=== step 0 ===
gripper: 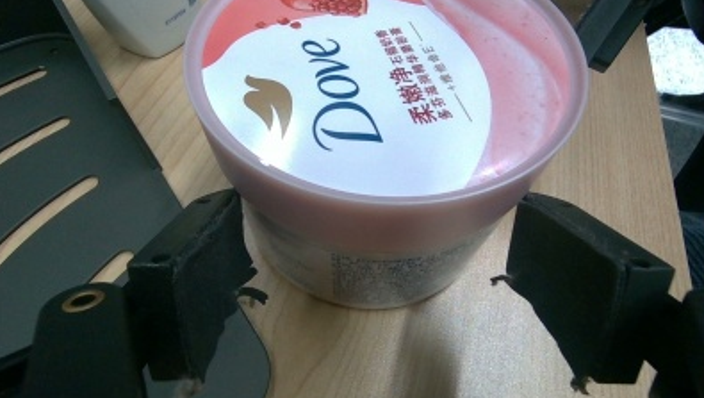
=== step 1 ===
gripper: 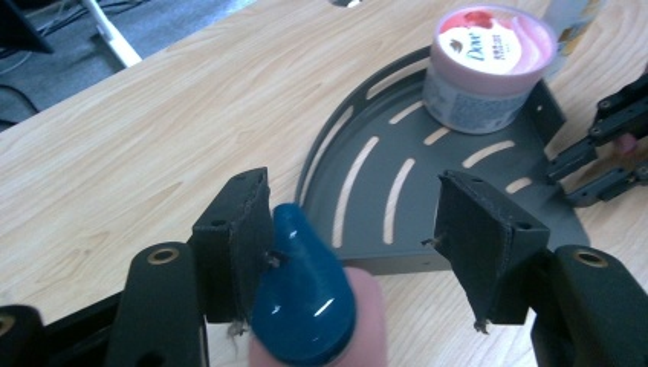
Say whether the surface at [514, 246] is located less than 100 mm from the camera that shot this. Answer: yes
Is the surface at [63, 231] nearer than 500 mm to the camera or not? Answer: yes
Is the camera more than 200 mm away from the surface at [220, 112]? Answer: yes
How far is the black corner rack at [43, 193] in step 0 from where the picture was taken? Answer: 147 mm
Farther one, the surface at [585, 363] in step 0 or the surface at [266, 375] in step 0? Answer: the surface at [266, 375] in step 0
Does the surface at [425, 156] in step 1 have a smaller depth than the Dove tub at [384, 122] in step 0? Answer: no
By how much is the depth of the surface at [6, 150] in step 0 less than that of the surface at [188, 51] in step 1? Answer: 246 mm
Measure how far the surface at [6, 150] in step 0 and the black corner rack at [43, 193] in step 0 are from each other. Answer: 34 mm
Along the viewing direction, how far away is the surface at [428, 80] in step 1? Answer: 304 mm
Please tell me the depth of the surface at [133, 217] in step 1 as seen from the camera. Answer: 286 mm
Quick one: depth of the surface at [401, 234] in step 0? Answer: 73 mm
